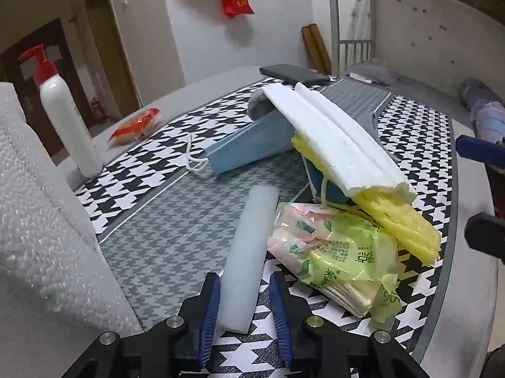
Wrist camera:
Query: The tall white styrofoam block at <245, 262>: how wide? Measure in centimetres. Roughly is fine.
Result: About 2 centimetres, judging by the image.
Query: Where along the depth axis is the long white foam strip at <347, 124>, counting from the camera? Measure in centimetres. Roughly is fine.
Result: The depth is 14 centimetres.
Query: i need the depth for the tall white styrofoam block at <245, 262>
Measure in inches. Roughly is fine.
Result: 5 inches from the camera.
